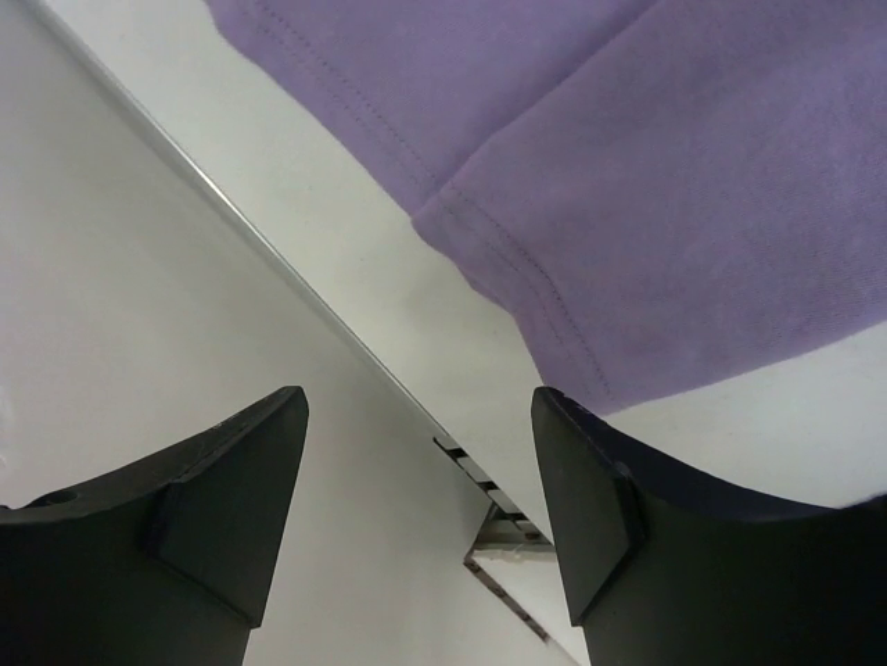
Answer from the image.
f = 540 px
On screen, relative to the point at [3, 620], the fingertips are higher.
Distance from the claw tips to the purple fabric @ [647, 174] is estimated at 8 centimetres.
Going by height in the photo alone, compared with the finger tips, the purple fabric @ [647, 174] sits higher.
